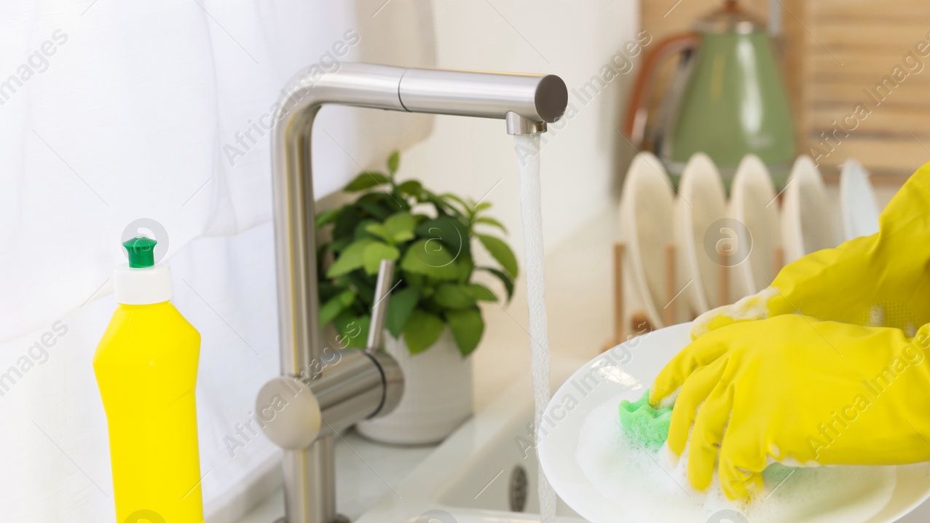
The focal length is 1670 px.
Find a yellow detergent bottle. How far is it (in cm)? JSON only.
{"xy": [156, 471], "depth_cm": 94.6}
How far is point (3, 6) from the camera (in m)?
0.914
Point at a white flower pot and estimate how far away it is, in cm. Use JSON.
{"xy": [425, 394], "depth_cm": 130.0}
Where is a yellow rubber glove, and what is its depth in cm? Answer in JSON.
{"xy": [874, 387], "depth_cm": 87.0}
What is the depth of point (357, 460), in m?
1.289
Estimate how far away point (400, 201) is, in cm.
129.3
